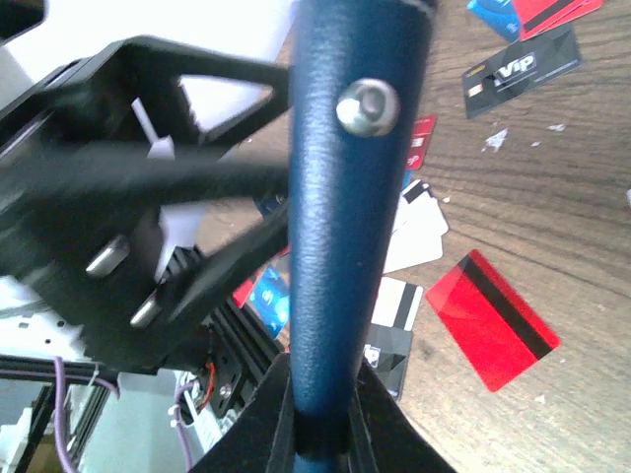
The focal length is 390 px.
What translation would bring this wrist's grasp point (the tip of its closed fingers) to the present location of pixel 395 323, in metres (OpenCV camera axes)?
(0.065, 0.037, 0.218)

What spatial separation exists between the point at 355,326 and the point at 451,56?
0.37 metres

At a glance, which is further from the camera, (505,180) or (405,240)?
(405,240)

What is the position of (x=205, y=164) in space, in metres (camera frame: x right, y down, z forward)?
(-0.027, -0.018, 0.095)

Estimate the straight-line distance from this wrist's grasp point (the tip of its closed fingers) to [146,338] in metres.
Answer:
0.05

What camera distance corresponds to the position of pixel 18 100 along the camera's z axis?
5.04 inches

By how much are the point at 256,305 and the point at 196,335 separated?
0.292 ft

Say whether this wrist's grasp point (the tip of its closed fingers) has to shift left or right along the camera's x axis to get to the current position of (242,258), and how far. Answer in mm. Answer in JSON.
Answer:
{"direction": "left", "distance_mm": 23}

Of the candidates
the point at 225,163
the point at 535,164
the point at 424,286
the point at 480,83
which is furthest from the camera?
the point at 480,83

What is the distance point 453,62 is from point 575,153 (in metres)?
0.16

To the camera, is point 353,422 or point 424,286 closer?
point 353,422

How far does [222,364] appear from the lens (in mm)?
472

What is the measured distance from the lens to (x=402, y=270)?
0.33m

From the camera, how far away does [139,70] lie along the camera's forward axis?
17.0 centimetres

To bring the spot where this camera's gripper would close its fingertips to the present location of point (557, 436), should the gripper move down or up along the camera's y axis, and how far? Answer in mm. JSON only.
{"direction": "down", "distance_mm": 75}

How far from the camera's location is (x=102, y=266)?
9.6 cm

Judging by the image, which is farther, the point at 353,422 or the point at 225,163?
the point at 225,163

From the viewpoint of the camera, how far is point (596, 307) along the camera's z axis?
214 mm

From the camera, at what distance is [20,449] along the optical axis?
3.581 ft

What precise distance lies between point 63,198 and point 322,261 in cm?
6.2

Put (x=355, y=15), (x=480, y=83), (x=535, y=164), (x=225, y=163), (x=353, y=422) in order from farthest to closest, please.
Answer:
(x=480, y=83), (x=535, y=164), (x=225, y=163), (x=353, y=422), (x=355, y=15)

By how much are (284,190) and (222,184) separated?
1.7 cm

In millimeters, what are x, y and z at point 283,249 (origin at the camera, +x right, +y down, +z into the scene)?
(-9, 4, 117)

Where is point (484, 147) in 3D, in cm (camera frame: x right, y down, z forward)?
(13.5, -7.1, 30.3)

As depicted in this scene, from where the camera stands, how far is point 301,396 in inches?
2.79

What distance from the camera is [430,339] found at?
285 mm

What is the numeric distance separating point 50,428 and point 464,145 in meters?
1.39
